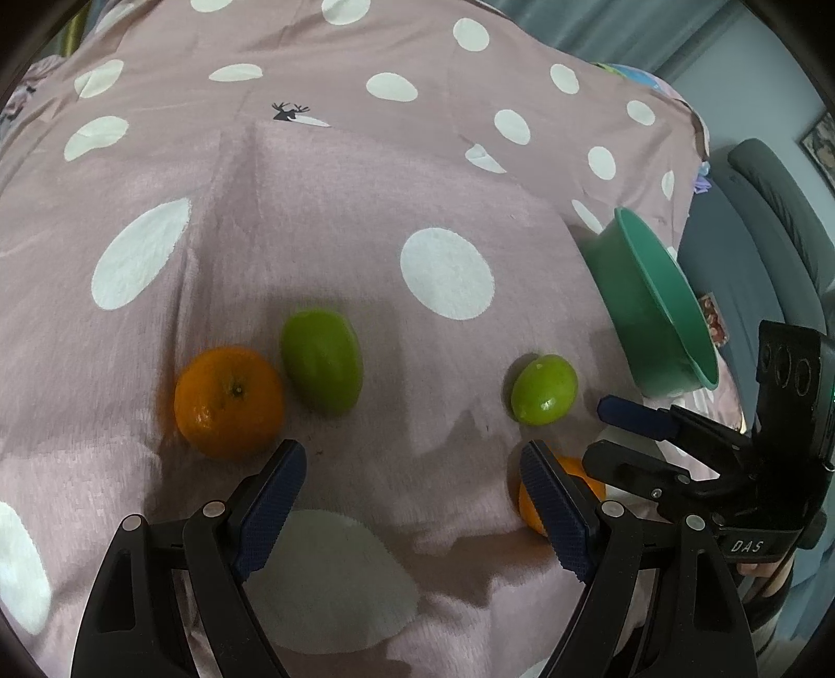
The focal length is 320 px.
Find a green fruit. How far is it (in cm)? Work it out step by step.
Location: (320, 347)
Edges: (311, 309), (333, 414)
Span in the image = sqrt((333 - 311)^2 + (414 - 309)^2) = 107 px
True span ≈ 4.4 cm
Depth = focal length * true span / span in the image = 320 * 4.4 / 107 = 13.2 cm
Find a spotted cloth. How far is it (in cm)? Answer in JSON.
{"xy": [224, 168], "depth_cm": 13.8}
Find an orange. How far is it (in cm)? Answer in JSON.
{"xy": [227, 396], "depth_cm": 9.2}
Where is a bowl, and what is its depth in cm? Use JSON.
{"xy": [662, 330], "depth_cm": 19.1}
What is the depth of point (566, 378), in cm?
16.5
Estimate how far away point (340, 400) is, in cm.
12.7
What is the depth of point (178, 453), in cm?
9.0
